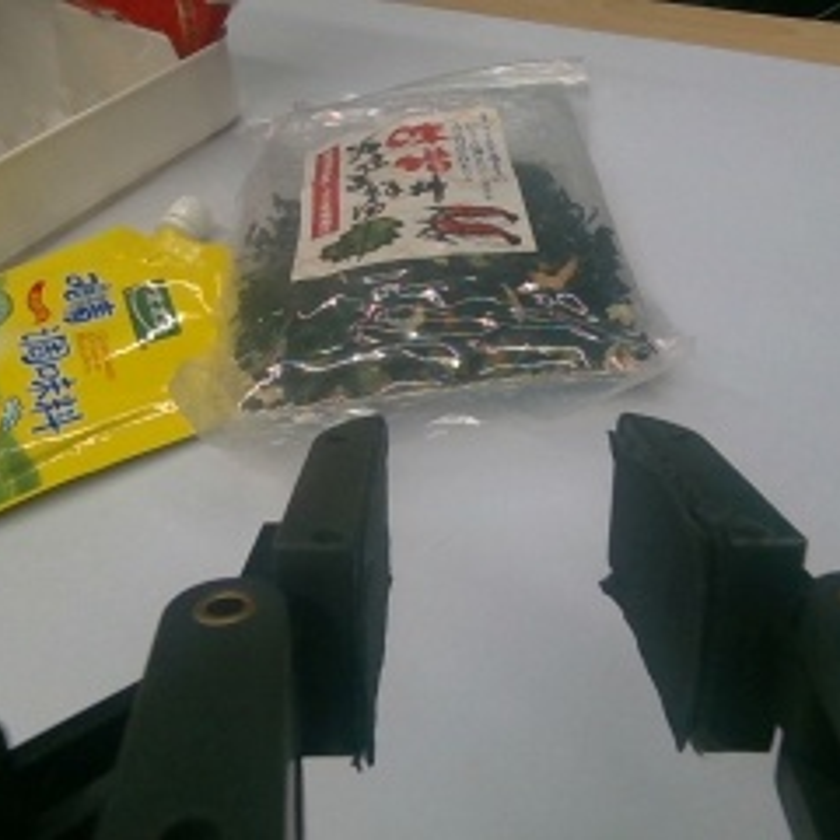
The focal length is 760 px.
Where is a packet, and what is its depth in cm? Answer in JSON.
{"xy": [439, 281], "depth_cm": 29.3}
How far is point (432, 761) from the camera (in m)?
0.21
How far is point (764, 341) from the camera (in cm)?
29.0
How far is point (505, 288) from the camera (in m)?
0.29
